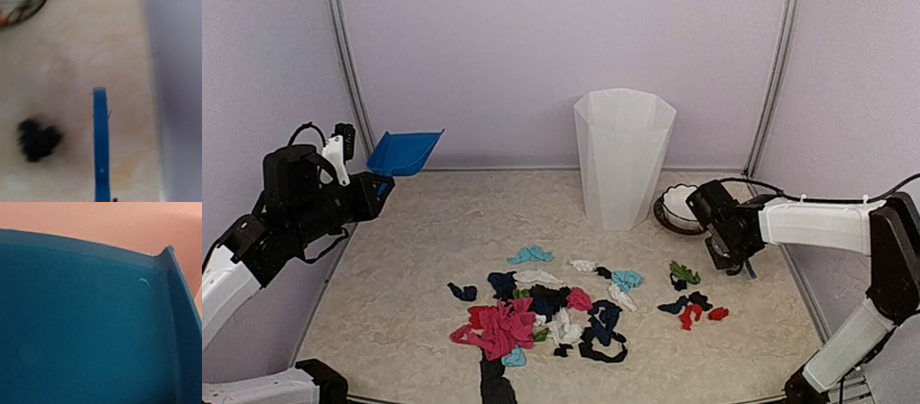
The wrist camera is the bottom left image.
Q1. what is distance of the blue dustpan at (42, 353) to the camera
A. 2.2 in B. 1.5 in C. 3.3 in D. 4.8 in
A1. D

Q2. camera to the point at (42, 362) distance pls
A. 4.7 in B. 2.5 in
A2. A

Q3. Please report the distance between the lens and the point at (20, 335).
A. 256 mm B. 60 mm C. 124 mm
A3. C

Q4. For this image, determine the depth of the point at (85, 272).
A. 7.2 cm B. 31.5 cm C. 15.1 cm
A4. C

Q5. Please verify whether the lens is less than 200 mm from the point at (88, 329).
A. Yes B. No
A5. A

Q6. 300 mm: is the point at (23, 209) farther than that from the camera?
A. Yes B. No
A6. A

